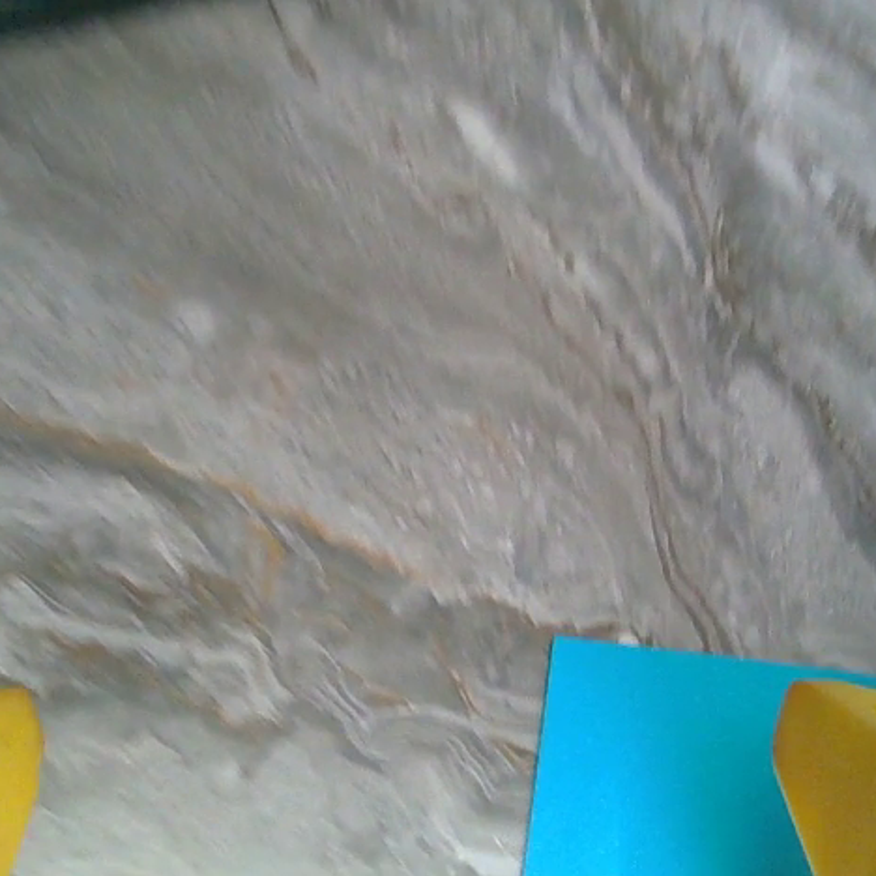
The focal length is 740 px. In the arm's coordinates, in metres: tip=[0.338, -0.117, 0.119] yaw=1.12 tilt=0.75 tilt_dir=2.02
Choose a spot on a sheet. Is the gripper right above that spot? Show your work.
Sheet: pixel (665, 768)
Where the gripper would land: (195, 634)
Gap right in the picture: about 0.166 m
Gap up in the picture: about -0.058 m
Picture right, in the arm's axes = (cos(yaw), sin(yaw)) = (cos(1.12), sin(1.12)) = (0.436, 0.900)
Picture up, in the arm's axes = (-sin(yaw), cos(yaw)) = (-0.900, 0.436)
Move = gap right * picture right + gap up * picture up = 0.166 * (0.436, 0.900) + (-0.058) * (-0.900, 0.436) = (0.125, 0.124) m
Target = tip + move = (0.338, -0.117) + (0.125, 0.124) = (0.463, 0.007) m
Distance to move = sqrt(0.125^2 + 0.124^2) = 0.176 m
Lined up (within 0.02 m)? 0.176 >= 0.02, so no
